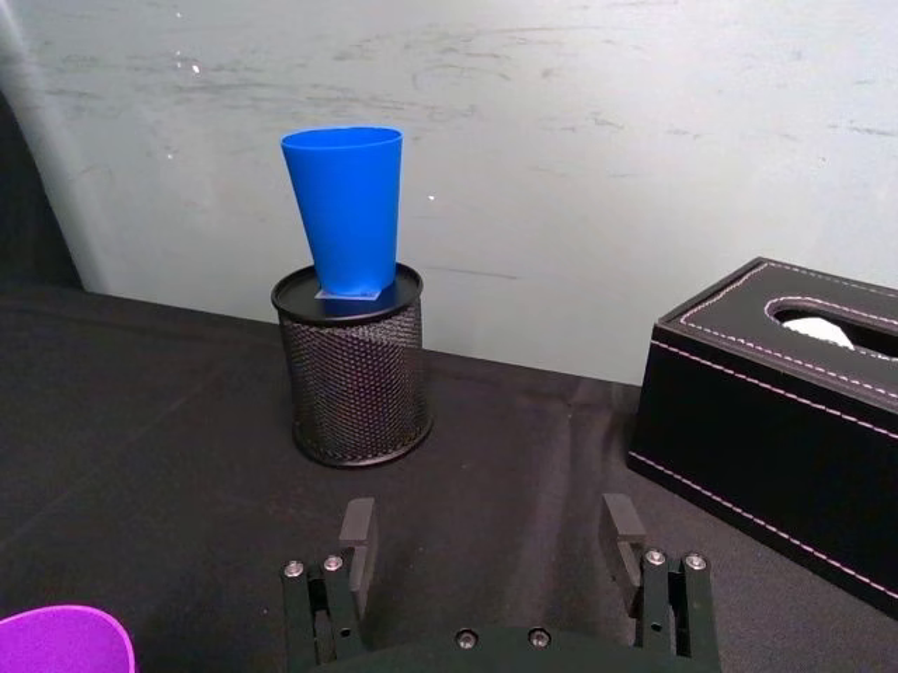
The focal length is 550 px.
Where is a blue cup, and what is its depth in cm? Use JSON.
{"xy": [344, 168], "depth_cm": 26.6}
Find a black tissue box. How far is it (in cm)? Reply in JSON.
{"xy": [768, 421], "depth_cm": 24.5}
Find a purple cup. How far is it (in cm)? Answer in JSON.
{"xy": [61, 638], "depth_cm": 16.1}
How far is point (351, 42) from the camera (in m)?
0.609
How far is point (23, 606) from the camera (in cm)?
24.8
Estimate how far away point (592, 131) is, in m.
0.560
